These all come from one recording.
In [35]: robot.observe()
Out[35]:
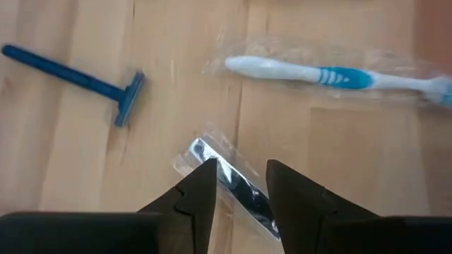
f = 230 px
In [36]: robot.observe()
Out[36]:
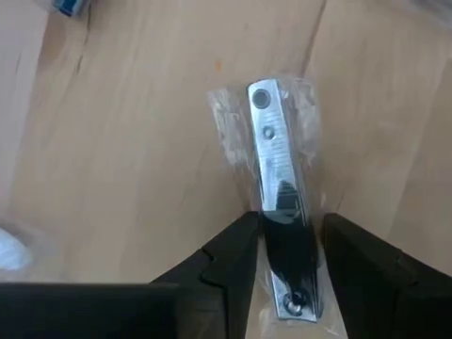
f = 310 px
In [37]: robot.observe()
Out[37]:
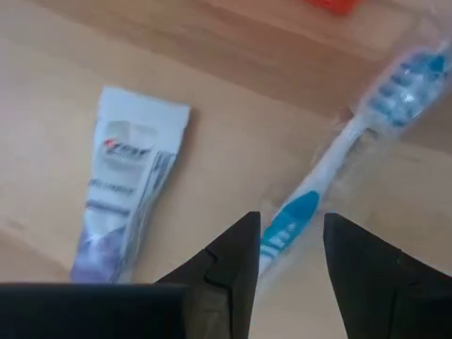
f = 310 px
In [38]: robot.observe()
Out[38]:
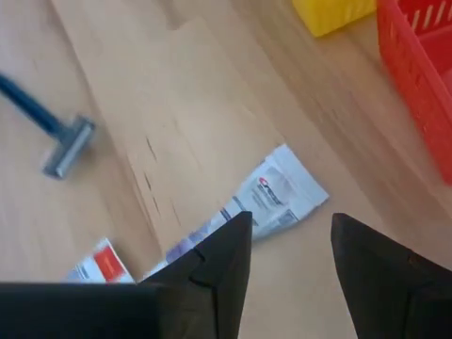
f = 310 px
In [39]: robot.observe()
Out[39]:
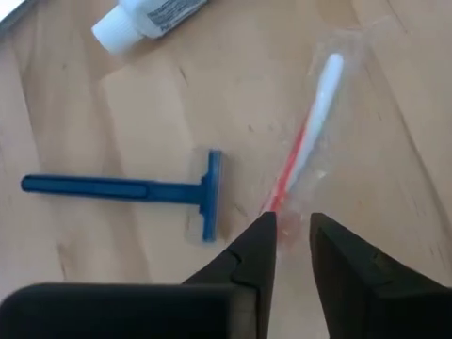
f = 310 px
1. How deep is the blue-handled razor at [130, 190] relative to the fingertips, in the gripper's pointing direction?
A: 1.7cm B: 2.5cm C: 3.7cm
C
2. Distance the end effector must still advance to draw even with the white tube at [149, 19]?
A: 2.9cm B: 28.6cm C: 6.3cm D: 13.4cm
C
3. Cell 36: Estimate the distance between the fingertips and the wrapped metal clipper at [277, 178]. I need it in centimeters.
2.0cm
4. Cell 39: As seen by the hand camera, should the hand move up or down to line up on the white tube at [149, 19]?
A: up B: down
A
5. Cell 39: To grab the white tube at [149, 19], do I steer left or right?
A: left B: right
A
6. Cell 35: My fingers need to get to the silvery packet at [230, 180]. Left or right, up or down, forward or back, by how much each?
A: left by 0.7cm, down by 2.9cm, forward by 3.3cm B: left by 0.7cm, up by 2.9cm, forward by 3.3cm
A
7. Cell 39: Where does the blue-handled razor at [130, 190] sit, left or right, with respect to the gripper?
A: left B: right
A
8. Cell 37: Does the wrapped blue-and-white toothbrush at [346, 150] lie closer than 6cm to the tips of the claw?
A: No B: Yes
B
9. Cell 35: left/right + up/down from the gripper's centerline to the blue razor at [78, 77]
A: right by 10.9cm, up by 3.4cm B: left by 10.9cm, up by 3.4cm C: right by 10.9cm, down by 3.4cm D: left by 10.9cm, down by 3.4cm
B
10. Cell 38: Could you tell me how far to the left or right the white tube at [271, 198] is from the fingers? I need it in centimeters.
left by 0.9cm
